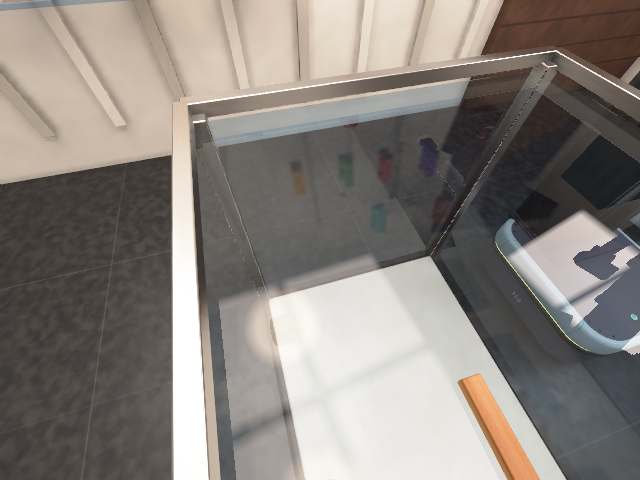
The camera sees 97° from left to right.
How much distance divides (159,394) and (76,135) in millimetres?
1447

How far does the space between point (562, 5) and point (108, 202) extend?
2.863 m

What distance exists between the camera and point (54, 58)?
4.123 feet

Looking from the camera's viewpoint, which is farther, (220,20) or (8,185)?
(8,185)

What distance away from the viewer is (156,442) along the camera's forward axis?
942mm

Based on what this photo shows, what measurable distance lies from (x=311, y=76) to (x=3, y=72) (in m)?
1.420

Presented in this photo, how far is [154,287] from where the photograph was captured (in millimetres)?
1262

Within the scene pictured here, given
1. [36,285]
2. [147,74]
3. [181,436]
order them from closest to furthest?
1. [181,436]
2. [36,285]
3. [147,74]

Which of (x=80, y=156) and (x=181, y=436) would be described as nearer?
(x=181, y=436)

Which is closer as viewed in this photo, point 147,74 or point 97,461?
point 97,461

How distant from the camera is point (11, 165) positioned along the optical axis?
1559mm

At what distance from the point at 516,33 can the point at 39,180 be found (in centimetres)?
299.1

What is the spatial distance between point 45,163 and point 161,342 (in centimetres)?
134.4

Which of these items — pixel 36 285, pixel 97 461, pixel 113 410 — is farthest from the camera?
pixel 36 285

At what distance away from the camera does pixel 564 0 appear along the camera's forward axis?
5.404ft

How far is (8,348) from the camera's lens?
1109 millimetres

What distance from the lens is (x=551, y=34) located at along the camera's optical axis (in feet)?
5.905

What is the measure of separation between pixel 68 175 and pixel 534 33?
2.979 meters

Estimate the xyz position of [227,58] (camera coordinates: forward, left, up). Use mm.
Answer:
(1450, 477, 936)

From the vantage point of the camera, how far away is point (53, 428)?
96.2 cm

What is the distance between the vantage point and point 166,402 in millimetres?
1008

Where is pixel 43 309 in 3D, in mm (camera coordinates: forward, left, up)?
(1201, 1181, -297)

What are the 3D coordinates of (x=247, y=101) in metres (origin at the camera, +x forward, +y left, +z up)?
(0.505, 0.130, 0.249)
